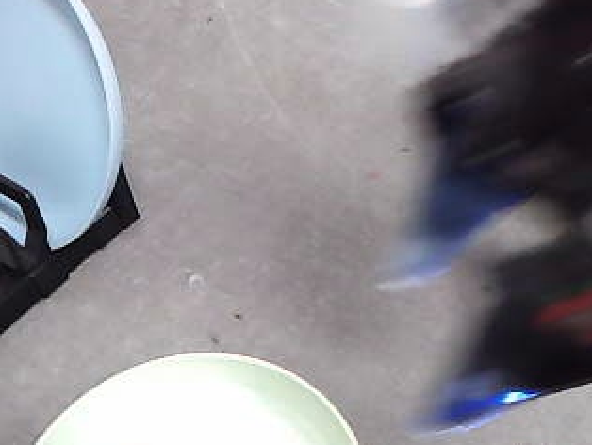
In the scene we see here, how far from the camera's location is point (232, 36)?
779 mm

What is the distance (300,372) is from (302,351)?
0.02 metres

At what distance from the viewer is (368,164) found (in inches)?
25.68

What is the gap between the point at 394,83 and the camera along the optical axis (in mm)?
714

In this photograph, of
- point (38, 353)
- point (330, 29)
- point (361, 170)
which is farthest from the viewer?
point (330, 29)

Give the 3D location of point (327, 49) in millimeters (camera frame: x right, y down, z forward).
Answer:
(27, -147, 755)

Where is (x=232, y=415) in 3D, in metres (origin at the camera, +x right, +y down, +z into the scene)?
(-0.038, 0.117, 0.508)

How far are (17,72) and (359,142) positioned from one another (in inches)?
9.97

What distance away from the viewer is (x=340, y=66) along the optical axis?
0.74 metres

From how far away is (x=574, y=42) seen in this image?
284 millimetres

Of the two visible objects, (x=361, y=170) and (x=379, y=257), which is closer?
(x=379, y=257)

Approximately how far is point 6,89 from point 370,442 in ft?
1.14

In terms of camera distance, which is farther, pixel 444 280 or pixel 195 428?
pixel 444 280

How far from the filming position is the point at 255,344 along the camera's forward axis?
54.9cm

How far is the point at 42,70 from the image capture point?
1.915 feet

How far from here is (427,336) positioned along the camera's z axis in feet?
1.78

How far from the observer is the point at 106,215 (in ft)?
2.00

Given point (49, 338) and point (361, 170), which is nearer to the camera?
point (49, 338)

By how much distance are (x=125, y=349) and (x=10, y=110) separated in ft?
0.63

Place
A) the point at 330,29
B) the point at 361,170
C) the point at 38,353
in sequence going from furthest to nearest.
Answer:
the point at 330,29 → the point at 361,170 → the point at 38,353

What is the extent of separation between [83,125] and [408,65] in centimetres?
29.1

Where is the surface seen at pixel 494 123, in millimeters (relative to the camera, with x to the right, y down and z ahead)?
(68, -34, 301)

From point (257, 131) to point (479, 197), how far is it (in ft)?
1.29
